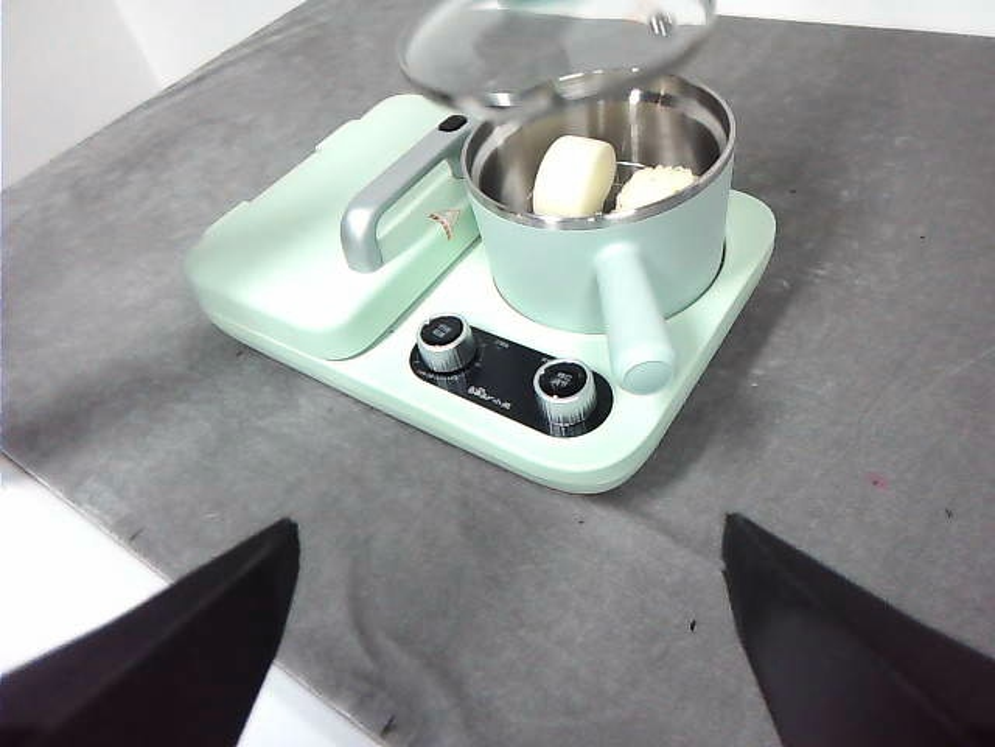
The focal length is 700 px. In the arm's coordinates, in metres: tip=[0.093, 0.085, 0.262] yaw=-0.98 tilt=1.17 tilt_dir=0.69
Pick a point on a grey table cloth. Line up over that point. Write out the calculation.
Grey table cloth: pixel (871, 358)
Spot straight below the gripper: below the image
Gap right in the image ≈ 0.180 m
Gap up in the image ≈ 0.254 m
Image right, in the arm's axes = (cos(yaw), sin(yaw)) = (cos(-0.98), sin(-0.98)) = (0.557, -0.830)
Image up, in the arm's axes = (-sin(yaw), cos(yaw)) = (0.830, 0.557)
Move = gap right · image right + gap up · image up = 0.180 · (0.557, -0.830) + 0.254 · (0.830, 0.557) = (0.311, -0.008) m
New position = tip + move = (0.093, 0.085) + (0.311, -0.008) = (0.404, 0.077) m
Distance to move = √(0.311² + (-0.008)²) = 0.311 m
Lined up to begin with (within 0.02 m)? 0.311 ≥ 0.02, so no
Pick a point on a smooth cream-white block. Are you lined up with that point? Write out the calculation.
Smooth cream-white block: pixel (571, 175)
Spot straight below the gripper: below the image
Gap right in the image ≈ 0.013 m
Gap up in the image ≈ 0.318 m
Image right, in the arm's axes = (cos(yaw), sin(yaw)) = (cos(-0.98), sin(-0.98)) = (0.557, -0.830)
Image up, in the arm's axes = (-sin(yaw), cos(yaw)) = (0.830, 0.557)
Move = gap right · image right + gap up · image up = 0.013 · (0.557, -0.830) + 0.318 · (0.830, 0.557) = (0.271, 0.166) m
New position = tip + move = (0.093, 0.085) + (0.271, 0.166) = (0.364, 0.251) m
Distance to move = √(0.271² + 0.166²) = 0.318 m
Lined up (within 0.02 m)? 0.318 ≥ 0.02, so no
